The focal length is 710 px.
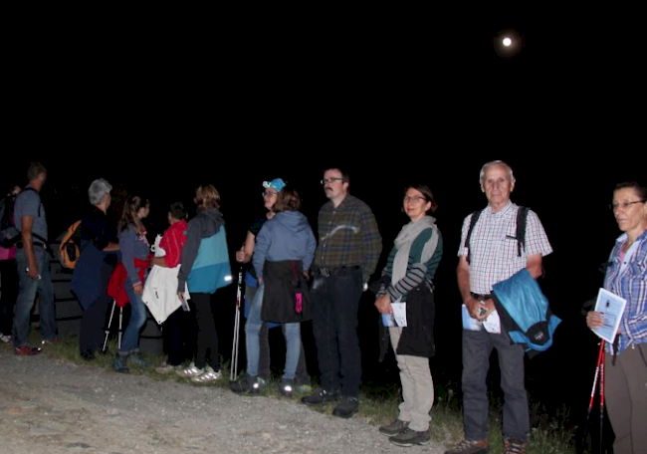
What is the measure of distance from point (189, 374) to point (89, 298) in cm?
160

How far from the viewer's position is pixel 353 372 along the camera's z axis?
239 inches

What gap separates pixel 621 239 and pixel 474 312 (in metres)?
1.06

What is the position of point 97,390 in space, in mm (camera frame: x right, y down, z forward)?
(-2118, 1532, 6629)

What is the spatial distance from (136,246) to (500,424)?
413cm

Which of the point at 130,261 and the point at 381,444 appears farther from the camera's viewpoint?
the point at 130,261

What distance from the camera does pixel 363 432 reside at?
18.3ft

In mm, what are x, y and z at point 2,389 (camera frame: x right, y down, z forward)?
(-2889, 1465, 6379)

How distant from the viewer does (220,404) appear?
625 cm

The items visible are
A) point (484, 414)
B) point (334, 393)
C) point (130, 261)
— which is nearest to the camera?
point (484, 414)

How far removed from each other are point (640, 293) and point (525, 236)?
82 centimetres

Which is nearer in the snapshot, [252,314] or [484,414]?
[484,414]

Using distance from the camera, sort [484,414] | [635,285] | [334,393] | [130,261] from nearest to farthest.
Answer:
[635,285]
[484,414]
[334,393]
[130,261]

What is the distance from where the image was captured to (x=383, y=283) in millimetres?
5645

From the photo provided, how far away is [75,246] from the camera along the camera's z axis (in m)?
8.08

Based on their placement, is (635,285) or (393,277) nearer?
(635,285)

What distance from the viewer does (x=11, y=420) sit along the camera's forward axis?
5.34m

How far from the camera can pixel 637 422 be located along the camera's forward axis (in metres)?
4.23

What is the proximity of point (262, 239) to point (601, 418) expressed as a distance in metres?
3.25

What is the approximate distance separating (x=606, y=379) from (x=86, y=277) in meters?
5.64

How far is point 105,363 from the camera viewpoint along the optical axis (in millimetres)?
7766

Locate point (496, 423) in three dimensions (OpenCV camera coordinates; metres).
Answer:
(1.43, 1.63, 5.89)

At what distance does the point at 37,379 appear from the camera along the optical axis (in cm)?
695
